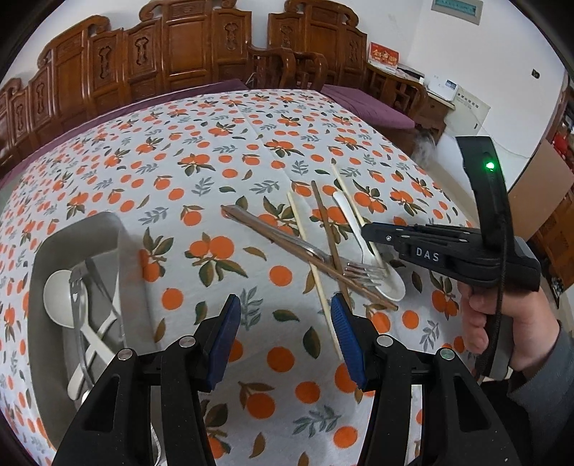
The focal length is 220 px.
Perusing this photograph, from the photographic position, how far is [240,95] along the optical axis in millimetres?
484

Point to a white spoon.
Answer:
[61,297]

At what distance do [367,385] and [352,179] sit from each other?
0.289m

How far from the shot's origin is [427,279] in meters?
0.217

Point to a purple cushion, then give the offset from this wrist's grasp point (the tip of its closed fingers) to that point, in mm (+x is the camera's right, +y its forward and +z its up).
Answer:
(373, 104), offset (449, 783, 760)

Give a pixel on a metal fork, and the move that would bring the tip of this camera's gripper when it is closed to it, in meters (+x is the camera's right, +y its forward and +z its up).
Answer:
(358, 270), offset (0.072, 0.080, 0.008)

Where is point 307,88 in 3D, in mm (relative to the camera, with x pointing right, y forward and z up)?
(88, 749, 645)

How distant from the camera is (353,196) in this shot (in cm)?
28.0

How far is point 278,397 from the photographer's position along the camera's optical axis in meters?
0.137

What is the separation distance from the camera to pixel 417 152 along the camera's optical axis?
1343mm

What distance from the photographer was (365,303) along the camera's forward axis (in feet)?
0.630

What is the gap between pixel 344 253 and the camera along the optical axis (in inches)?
8.75

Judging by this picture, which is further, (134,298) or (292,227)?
(292,227)

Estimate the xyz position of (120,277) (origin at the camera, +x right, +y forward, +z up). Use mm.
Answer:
(-116, 121, -24)

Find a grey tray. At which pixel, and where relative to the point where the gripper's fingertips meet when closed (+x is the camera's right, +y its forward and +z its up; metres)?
(104,229), offset (-0.175, 0.027, 0.048)

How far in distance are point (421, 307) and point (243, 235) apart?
7.95 inches

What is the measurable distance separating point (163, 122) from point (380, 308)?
1.672 feet

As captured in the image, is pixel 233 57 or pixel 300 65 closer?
pixel 300 65

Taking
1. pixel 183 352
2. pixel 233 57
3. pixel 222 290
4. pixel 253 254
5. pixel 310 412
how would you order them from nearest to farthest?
pixel 183 352
pixel 310 412
pixel 222 290
pixel 253 254
pixel 233 57

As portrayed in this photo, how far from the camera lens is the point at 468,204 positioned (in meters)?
1.215

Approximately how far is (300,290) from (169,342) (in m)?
0.123
